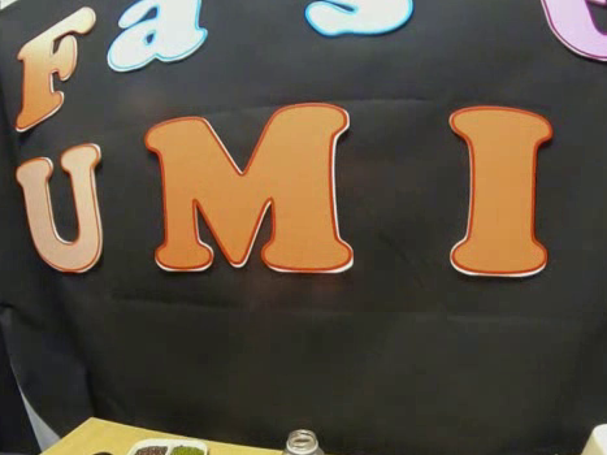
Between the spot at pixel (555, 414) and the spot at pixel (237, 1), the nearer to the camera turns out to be the spot at pixel (555, 414).
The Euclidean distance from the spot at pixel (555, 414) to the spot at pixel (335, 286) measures 0.501 meters.
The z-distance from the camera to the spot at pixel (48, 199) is 0.836 meters.
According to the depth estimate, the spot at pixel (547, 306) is 0.602 meters from the camera.
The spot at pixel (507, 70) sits 0.599 meters from the camera.
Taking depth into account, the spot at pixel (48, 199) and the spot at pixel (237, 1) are 0.631 meters apart.
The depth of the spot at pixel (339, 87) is 0.661 meters.
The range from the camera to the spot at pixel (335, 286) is 0.684 meters.
